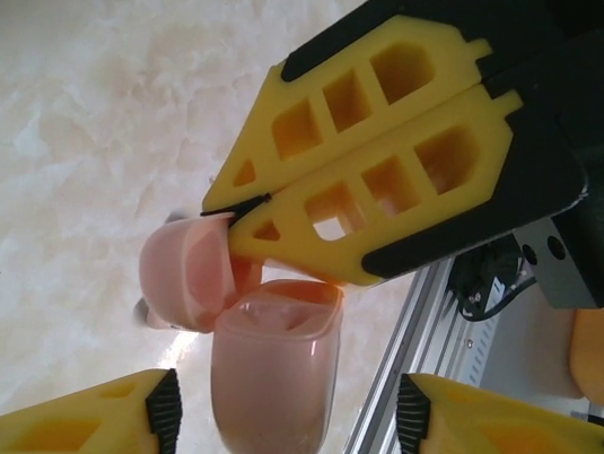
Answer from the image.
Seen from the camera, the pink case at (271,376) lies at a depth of 0.075 m.
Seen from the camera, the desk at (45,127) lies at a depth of 0.212 m.
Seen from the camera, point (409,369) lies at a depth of 0.402 m.
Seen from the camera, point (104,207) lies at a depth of 0.229 m.
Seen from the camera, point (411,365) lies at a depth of 0.405 m.
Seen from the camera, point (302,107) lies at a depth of 0.094 m.
